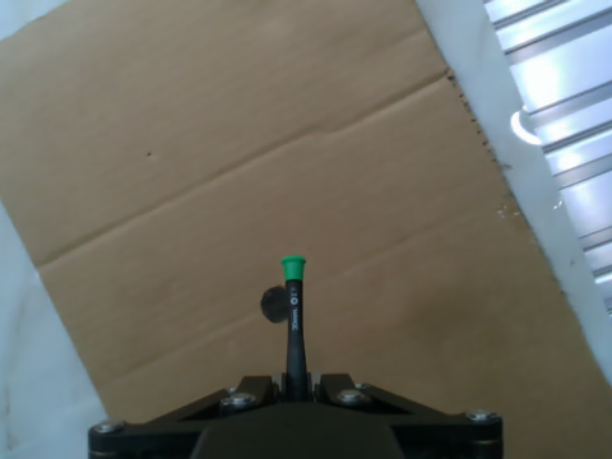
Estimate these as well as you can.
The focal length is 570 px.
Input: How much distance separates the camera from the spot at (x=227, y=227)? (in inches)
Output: 14.2 inches
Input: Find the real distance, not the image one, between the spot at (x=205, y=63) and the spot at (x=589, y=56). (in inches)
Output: 9.0 inches
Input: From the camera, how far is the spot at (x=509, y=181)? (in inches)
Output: 13.6 inches
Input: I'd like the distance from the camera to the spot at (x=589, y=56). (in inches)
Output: 13.4 inches
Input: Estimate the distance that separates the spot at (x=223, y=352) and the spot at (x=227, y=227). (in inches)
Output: 3.1 inches
